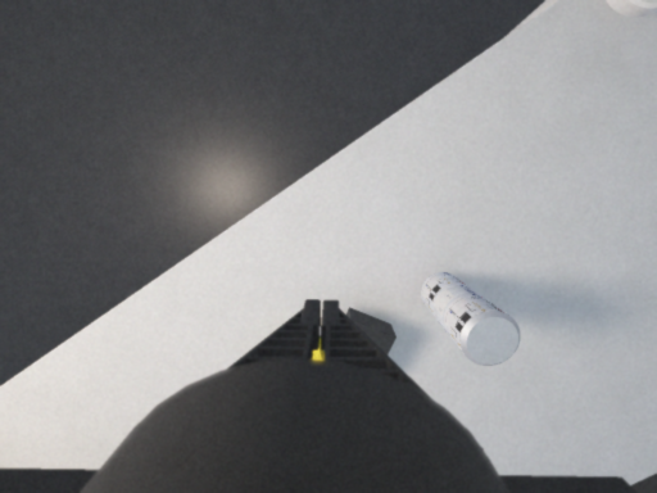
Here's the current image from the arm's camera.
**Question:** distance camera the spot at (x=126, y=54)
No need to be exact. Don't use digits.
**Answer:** One hundred eight centimetres.

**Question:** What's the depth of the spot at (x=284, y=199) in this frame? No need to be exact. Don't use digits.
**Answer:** Thirty-eight centimetres.

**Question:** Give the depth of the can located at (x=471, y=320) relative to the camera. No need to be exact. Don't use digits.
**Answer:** Twenty-seven centimetres.

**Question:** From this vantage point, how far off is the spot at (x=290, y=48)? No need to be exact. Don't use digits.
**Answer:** One hundred seven centimetres.

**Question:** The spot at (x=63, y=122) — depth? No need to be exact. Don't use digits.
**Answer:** One hundred thirteen centimetres.

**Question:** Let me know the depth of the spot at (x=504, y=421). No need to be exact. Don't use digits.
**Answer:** Forty-three centimetres.

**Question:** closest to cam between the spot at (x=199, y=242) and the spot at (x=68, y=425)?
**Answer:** The spot at (x=68, y=425).

